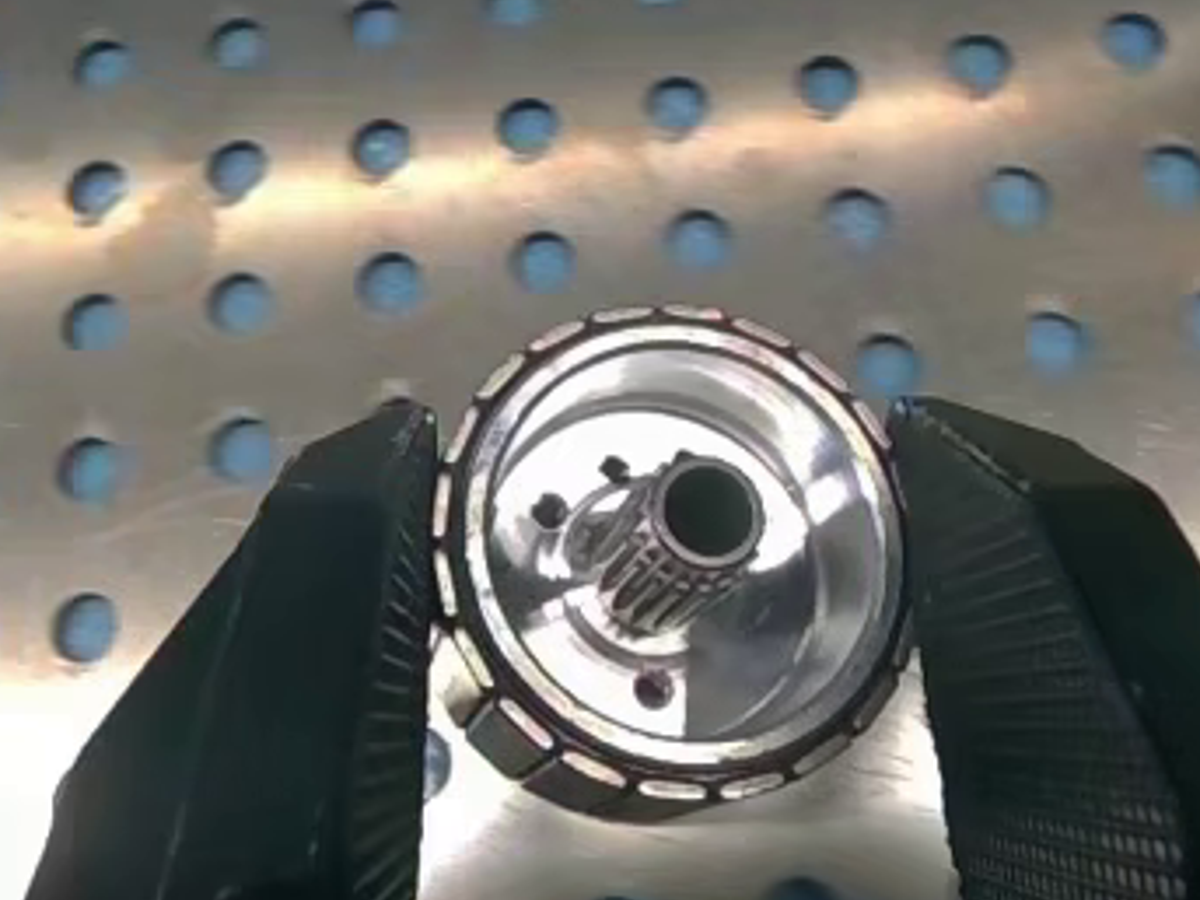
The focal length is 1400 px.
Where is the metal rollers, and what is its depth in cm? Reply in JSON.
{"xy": [669, 569], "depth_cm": 10.4}
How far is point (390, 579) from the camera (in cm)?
7.7
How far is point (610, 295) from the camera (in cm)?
15.4
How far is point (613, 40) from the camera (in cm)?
16.8
